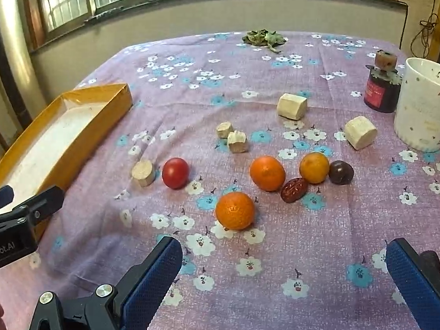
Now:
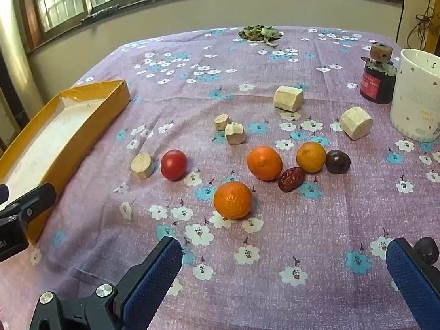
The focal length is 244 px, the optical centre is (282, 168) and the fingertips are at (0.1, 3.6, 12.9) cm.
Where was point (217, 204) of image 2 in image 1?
[219, 214]
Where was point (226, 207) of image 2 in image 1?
[228, 218]
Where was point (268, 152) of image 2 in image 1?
[271, 162]
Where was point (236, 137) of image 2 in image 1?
[239, 146]
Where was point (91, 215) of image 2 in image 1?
[91, 221]
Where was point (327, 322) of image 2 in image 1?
out of view
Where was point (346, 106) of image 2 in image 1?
[350, 115]
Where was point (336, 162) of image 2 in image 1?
[339, 173]
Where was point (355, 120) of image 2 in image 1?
[359, 130]
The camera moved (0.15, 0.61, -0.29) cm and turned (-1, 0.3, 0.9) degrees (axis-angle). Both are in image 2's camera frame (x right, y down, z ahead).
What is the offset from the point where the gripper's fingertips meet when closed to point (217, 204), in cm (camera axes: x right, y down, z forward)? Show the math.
Match in image 1: (219, 214)
Lens distortion: small
With the camera's turn undone = (219, 214) rotated by (1, -0.3, -0.9) degrees = (219, 211)
Shift in y = 211 − 204 = 7 px, too small to triangulate
Estimated depth ≈ 20.5 cm
Right of the camera ≈ -5.6 cm
Down from the camera ≈ 3.1 cm
Offset = (right, down, depth) − fingertips = (-5.6, 3.1, 20.5) − (0.1, 3.6, 12.9) = (-5.7, -0.5, 7.6) cm
Between the fingers? no
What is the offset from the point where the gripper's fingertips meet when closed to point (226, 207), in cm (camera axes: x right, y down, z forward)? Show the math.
Match in image 1: (228, 218)
Lens distortion: small
With the camera's turn undone = (228, 218) rotated by (1, -0.3, -0.9) degrees = (228, 214)
Shift in y = 214 − 207 = 7 px, too small to triangulate
Estimated depth ≈ 20.2 cm
Right of the camera ≈ -4.8 cm
Down from the camera ≈ 3.4 cm
Offset = (right, down, depth) − fingertips = (-4.8, 3.4, 20.2) − (0.1, 3.6, 12.9) = (-4.9, -0.2, 7.3) cm
Between the fingers? no
